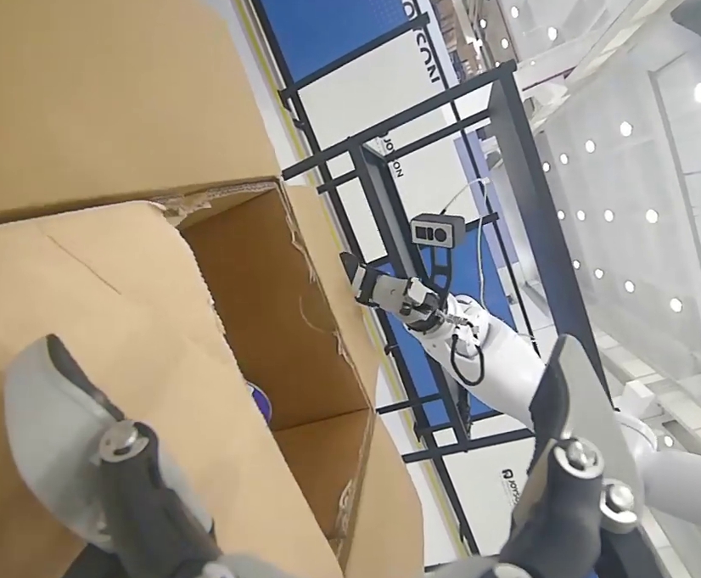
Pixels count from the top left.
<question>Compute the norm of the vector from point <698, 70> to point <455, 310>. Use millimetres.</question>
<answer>5375 millimetres</answer>
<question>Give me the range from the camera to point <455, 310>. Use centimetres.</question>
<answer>55.2 centimetres</answer>
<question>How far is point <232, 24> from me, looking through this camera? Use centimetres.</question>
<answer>271.5 centimetres</answer>
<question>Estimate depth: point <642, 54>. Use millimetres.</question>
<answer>4508 millimetres</answer>
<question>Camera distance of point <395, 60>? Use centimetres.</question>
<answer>288.6 centimetres</answer>
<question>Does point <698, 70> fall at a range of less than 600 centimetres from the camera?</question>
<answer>Yes</answer>
